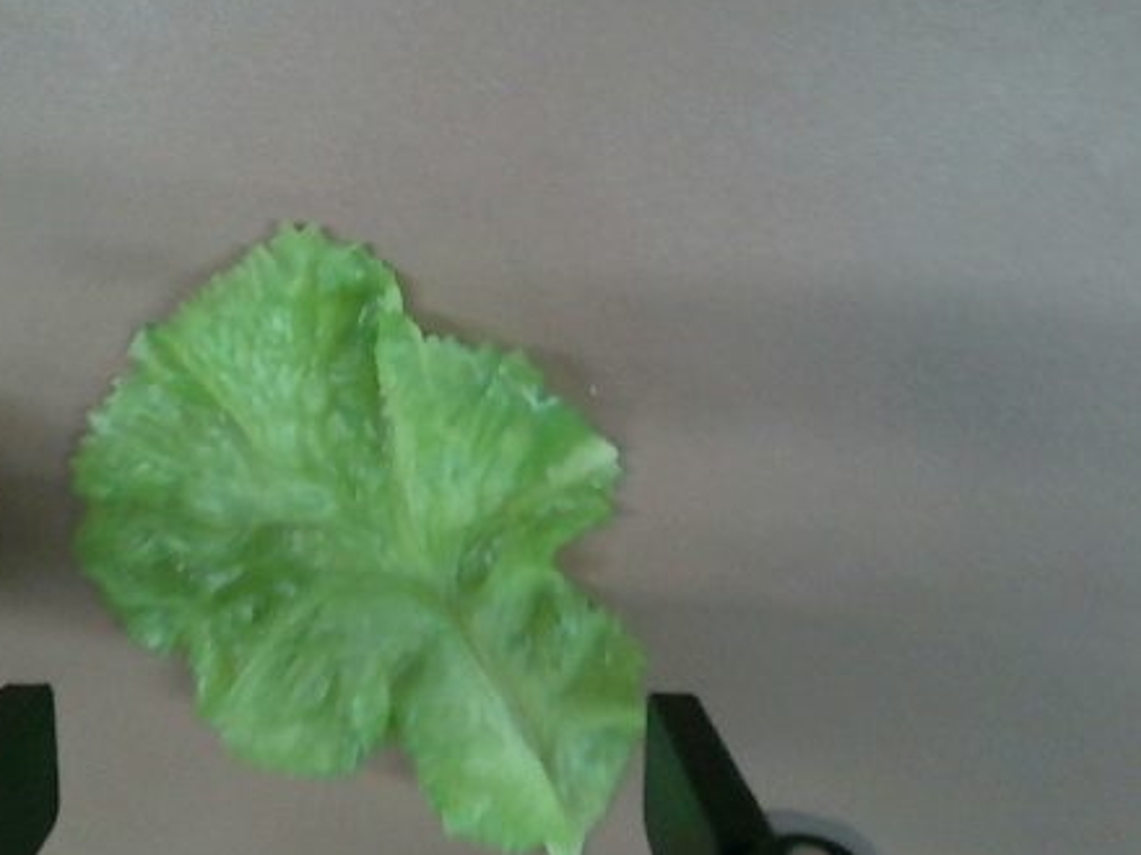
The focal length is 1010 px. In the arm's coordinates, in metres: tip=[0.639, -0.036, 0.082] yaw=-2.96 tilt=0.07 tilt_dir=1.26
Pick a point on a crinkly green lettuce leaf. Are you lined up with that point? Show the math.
Crinkly green lettuce leaf: at (367, 554)
Where the gripper would land: (384, 551)
Offset right in the picture ≈ -0.004 m
Offset up in the picture ≈ 0.000 m
Picture right, in the arm's axes = (cos(yaw), sin(yaw)) = (cos(-2.96), sin(-2.96)) = (-0.984, -0.181)
Picture up, in the arm's axes = (-sin(yaw), cos(yaw)) = (0.181, -0.984)
Move = offset right · picture right + offset up · picture up = -0.004 · (-0.984, -0.181) + 0.000 · (0.181, -0.984) = (0.004, 0.001) m
Target = tip + move = (0.639, -0.036) + (0.004, 0.001) = (0.643, -0.035) m
Length of the move = √(0.004² + 0.001²) = 0.004 m
Lined up (within 0.02 m)? 0.004 < 0.02, so yes
